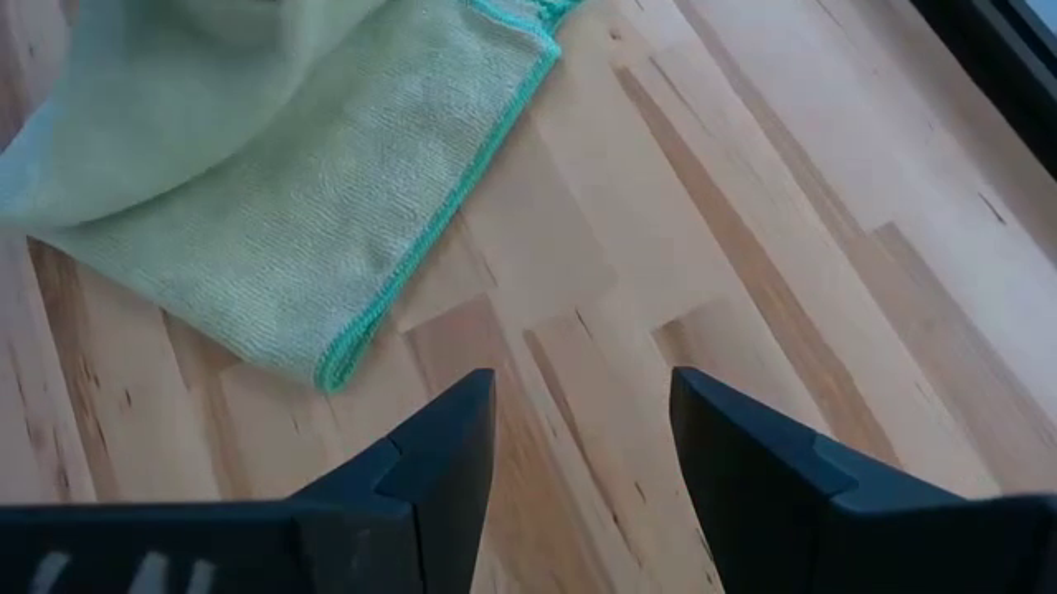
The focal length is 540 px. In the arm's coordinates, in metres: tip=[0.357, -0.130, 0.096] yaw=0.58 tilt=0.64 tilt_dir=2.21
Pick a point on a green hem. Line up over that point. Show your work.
Green hem: at (339, 362)
Spot straight below the gripper: (574, 420)
Error right in the picture ≈ -0.093 m
Error up in the picture ≈ 0.023 m
Picture right, in the arm's axes = (cos(yaw), sin(yaw)) = (cos(0.58), sin(0.58)) = (0.836, 0.548)
Picture up, in the arm's axes = (-sin(yaw), cos(yaw)) = (-0.548, 0.836)
Move = error right × picture right + error up × picture up = -0.093 × (0.836, 0.548) + 0.023 × (-0.548, 0.836) = (-0.090, -0.032) m
Goal = tip + move = (0.357, -0.130) + (-0.090, -0.032) = (0.267, -0.162) m
Length of the move = √((-0.090)² + (-0.032)²) = 0.096 m
Lined up before moving (within 0.02 m)? 0.096 ≥ 0.02, so no
